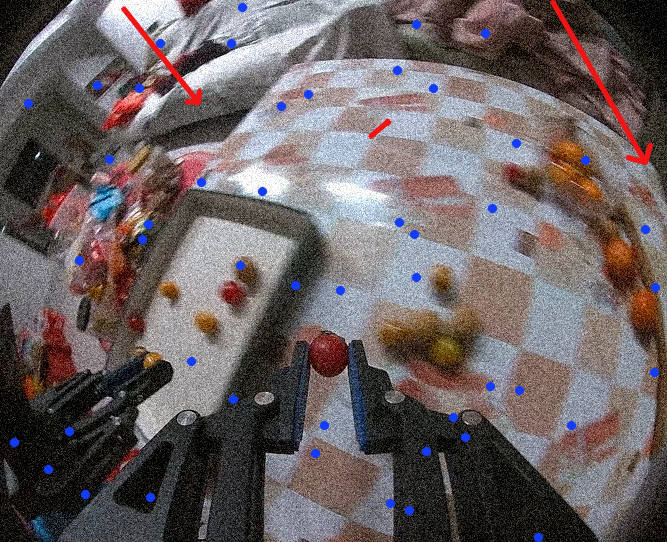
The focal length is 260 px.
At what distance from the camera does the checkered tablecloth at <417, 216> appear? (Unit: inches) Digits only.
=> 8.7
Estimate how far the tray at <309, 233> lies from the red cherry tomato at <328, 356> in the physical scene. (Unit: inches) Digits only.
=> 5.2
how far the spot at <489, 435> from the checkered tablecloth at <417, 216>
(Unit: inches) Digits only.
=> 7.9
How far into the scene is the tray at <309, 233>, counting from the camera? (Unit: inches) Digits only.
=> 8.6
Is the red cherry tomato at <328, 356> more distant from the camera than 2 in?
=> Yes
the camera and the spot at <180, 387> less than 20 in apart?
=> Yes
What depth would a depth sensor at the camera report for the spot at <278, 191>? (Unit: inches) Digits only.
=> 11.1
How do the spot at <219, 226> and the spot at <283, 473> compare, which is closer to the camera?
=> spot at <283, 473>
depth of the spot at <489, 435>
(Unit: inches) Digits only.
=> 2.1
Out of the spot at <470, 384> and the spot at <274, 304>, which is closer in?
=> spot at <470, 384>
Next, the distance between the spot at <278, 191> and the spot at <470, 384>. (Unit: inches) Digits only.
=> 10.8
